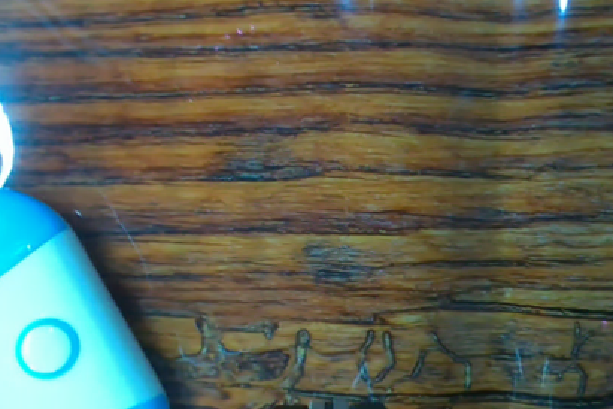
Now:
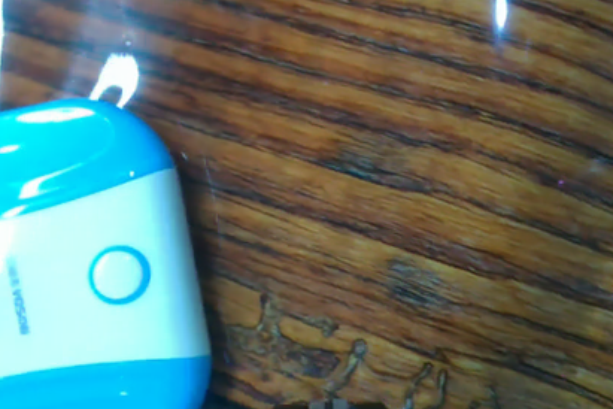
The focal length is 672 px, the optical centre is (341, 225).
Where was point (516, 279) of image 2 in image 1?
[425, 228]
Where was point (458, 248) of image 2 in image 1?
[365, 216]
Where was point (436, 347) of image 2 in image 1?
[372, 313]
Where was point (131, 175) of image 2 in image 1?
[29, 249]
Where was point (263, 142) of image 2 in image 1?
[149, 175]
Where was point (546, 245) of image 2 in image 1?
[442, 188]
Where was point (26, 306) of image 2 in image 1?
out of view
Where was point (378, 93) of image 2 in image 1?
[243, 95]
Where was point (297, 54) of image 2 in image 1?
[154, 81]
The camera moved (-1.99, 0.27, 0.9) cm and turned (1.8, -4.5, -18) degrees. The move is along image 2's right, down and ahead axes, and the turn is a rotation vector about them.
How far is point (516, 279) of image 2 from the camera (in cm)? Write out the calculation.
Same point in image 1: (425, 228)
Lens distortion: small
Without the rotation = (425, 228) rotated by (-1.8, 4.5, 18) degrees = (470, 283)
Parallax in x = 470 - 516 = -46 px
Pixels from centre = 470 - 341 = 129 px
Depth = (focal length * move right - pixels from centre * move ahead) / parallax = (672 * (-1.99) - 129 * 0.9) / (-46) = (-1337.28 - 116.1) / (-46) = -1453.38 / (-46) = 31.6 cm
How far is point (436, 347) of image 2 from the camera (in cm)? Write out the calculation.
Same point in image 1: (372, 313)
Lens distortion: small
Without the rotation = (372, 313) rotated by (-1.8, 4.5, 18) degrees = (392, 348)
Parallax in x = 392 - 436 = -44 px
Pixels from centre = 392 - 341 = 51 px
Depth = (focal length * move right - pixels from centre * move ahead) / parallax = (672 * (-1.99) - 51 * 0.9) / (-44) = (-1337.28 - 45.9) / (-44) = -1383.18 / (-44) = 31.4 cm
